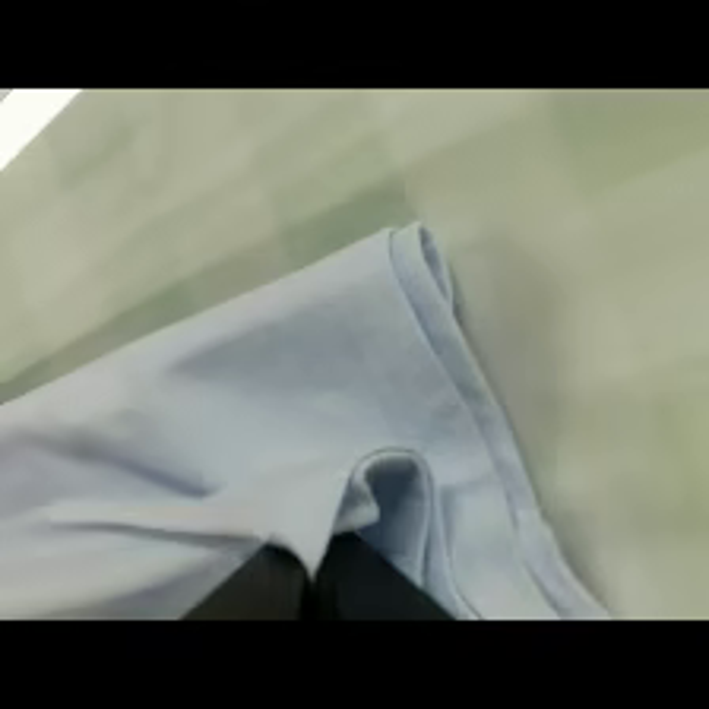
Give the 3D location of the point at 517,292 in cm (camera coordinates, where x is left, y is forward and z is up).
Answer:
(-5.1, 17.5, 2.5)

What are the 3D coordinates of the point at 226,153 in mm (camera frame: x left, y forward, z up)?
(24, 212, 71)

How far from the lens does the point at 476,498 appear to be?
0.18m

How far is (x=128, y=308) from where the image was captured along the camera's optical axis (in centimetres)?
24.7

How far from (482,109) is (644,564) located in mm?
114

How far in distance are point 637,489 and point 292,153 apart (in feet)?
0.41

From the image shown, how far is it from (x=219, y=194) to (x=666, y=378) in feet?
0.43

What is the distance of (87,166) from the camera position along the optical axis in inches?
9.56

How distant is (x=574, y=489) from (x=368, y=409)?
54mm

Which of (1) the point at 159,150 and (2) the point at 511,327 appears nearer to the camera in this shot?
(2) the point at 511,327

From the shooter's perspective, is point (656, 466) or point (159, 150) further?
point (159, 150)

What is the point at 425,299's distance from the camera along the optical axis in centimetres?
18.2

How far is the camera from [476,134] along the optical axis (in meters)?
0.17

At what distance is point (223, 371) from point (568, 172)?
10.1cm

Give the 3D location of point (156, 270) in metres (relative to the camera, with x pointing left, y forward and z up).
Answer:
(0.049, 0.237, 0.041)

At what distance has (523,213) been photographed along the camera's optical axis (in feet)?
0.56

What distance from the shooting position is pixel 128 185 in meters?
0.23

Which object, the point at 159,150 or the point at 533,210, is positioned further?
the point at 159,150

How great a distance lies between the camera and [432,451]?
18.6 cm

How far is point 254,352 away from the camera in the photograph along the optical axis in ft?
0.65

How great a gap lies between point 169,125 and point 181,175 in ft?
0.05
